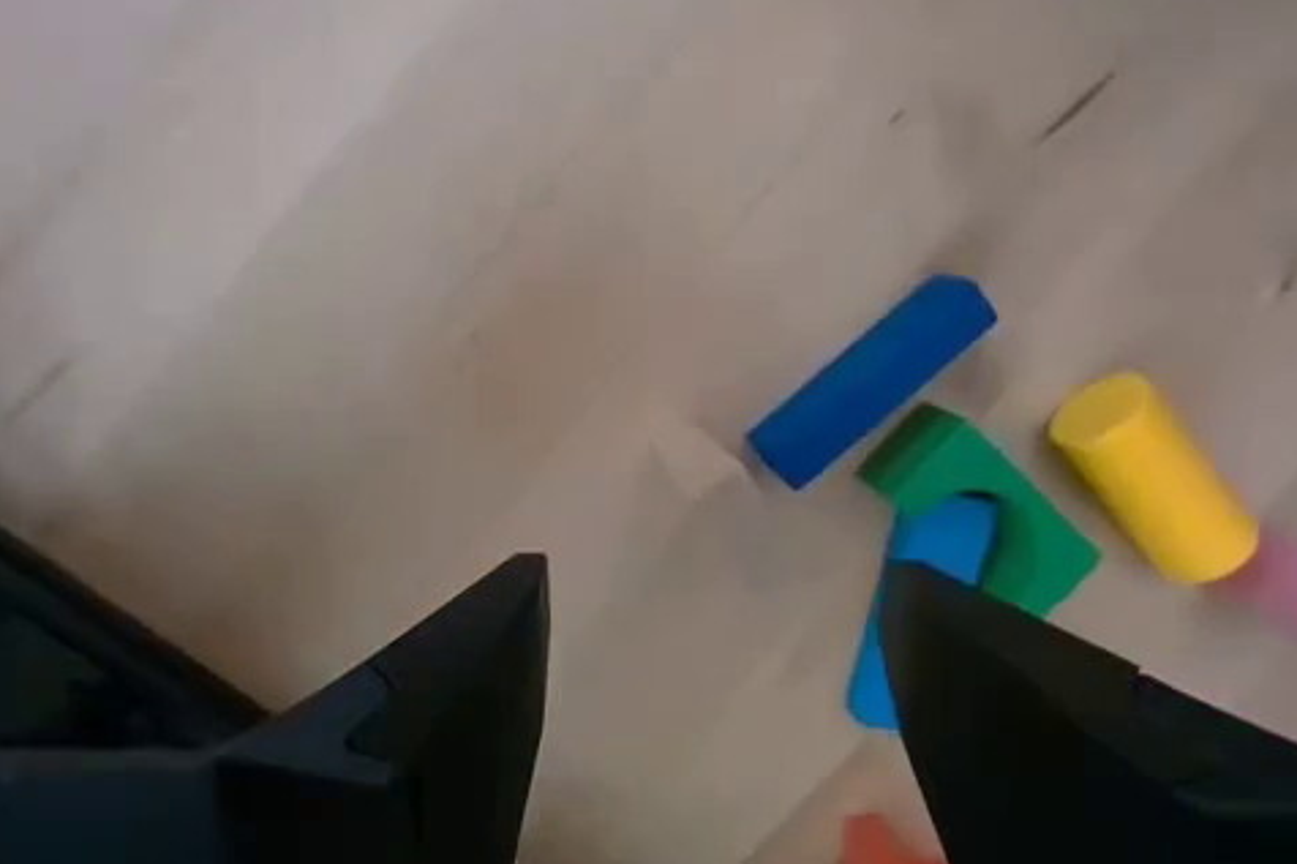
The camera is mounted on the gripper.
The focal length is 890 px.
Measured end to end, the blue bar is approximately 7 centimeters.
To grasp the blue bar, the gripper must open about 2 centimeters.
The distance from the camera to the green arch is 25 centimeters.
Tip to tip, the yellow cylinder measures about 7 centimeters.
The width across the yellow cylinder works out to 3 centimeters.
